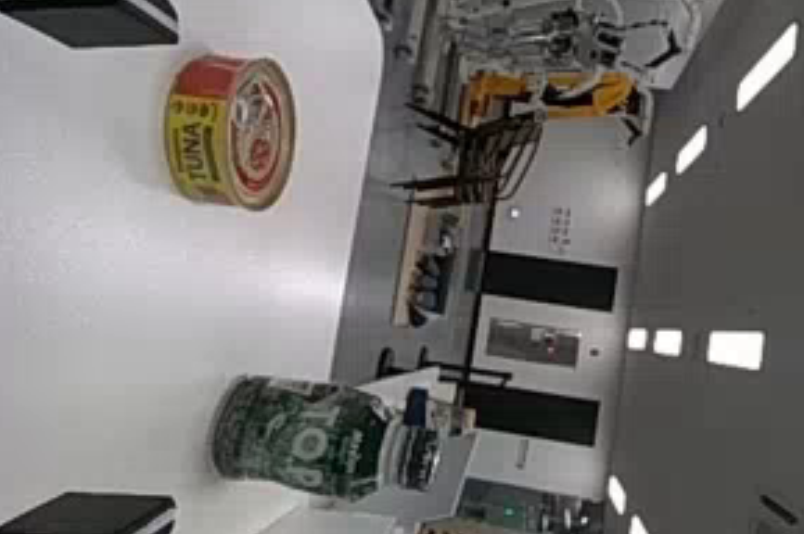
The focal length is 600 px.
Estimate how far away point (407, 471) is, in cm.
35.4
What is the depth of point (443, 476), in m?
1.039
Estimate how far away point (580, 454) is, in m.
9.735
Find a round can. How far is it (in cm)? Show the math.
Position in the image: (229, 120)
Edges: (226, 205), (234, 58)
Size in the image = sqrt((234 - 226)^2 + (205 - 58)^2) = 147 px
Real size ≈ 6.9 cm
Distance = focal length * real size / size in the image = 600 * 6.9 / 147 = 28.2 cm
